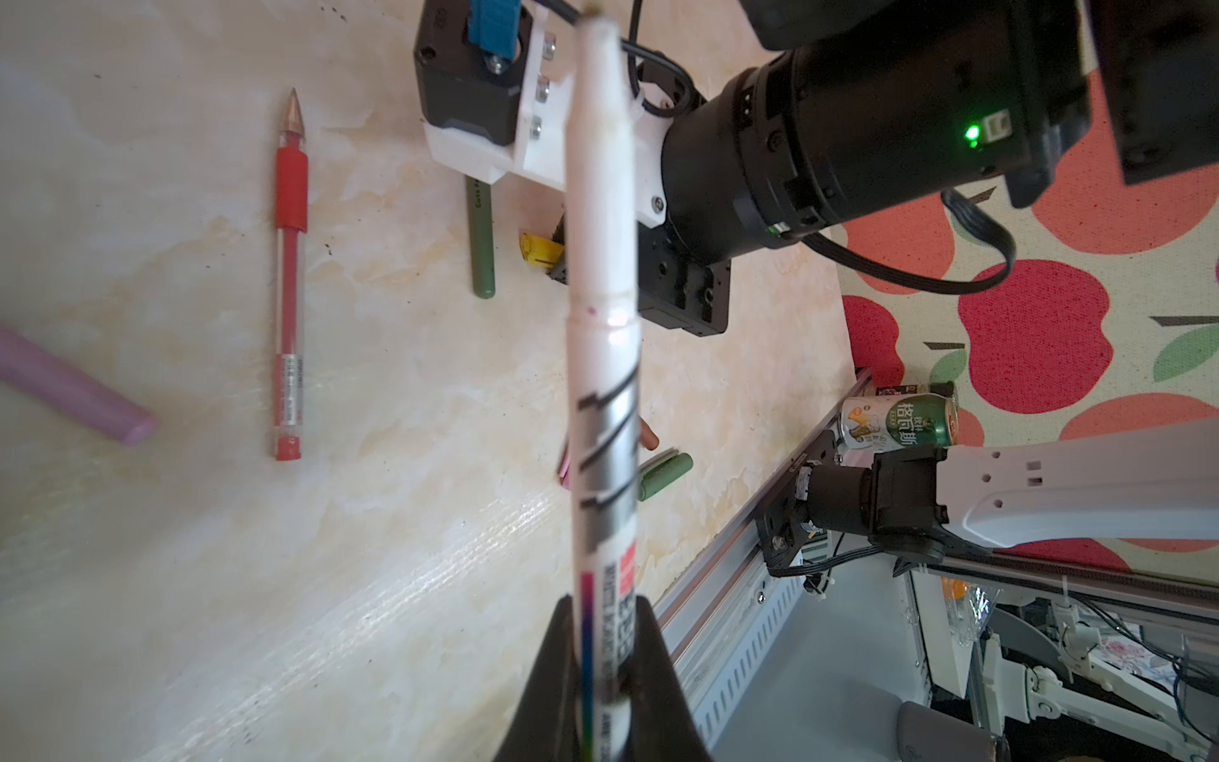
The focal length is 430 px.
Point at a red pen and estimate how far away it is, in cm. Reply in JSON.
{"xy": [290, 277], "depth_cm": 16.8}
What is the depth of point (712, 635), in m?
0.343
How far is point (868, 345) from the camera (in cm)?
66.5
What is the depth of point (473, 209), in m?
0.221
